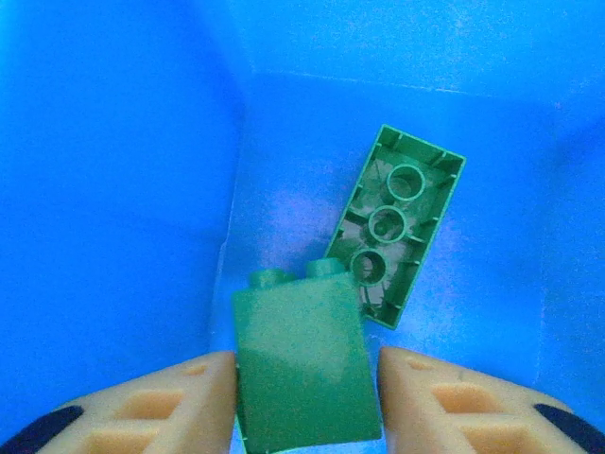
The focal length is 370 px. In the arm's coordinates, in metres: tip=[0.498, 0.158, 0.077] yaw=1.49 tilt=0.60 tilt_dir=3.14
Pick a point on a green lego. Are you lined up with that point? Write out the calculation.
Green lego: at (302, 364)
Where the gripper would land if lowered vertically: (307, 367)
Offset right in the image ≈ -0.001 m
Offset up in the image ≈ 0.002 m
Image right, in the arm's axes = (cos(yaw), sin(yaw)) = (cos(1.49), sin(1.49)) = (0.081, 0.997)
Image up, in the arm's axes = (-sin(yaw), cos(yaw)) = (-0.997, 0.081)
Move = offset right · image right + offset up · image up = -0.001 · (0.081, 0.997) + 0.002 · (-0.997, 0.081) = (-0.002, -0.001) m
Target = tip + move = (0.498, 0.158) + (-0.002, -0.001) = (0.496, 0.157) m
Length of the move = √((-0.002)² + (-0.001)²) = 0.002 m
Lined up (within 0.02 m)? 0.002 < 0.02, so yes
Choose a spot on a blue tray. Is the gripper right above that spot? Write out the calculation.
Blue tray: at (113, 189)
Where the gripper would land if lowered vertically: (307, 367)
Offset right in the image ≈ -0.035 m
Offset up in the image ≈ 0.040 m
Image right, in the arm's axes = (cos(yaw), sin(yaw)) = (cos(1.49), sin(1.49)) = (0.081, 0.997)
Image up, in the arm's axes = (-sin(yaw), cos(yaw)) = (-0.997, 0.081)
Move = offset right · image right + offset up · image up = -0.035 · (0.081, 0.997) + 0.040 · (-0.997, 0.081) = (-0.043, -0.032) m
Target = tip + move = (0.498, 0.158) + (-0.043, -0.032) = (0.455, 0.126) m
Length of the move = √((-0.043)² + (-0.032)²) = 0.054 m
Lined up (within 0.02 m)? 0.054 ≥ 0.02, so no
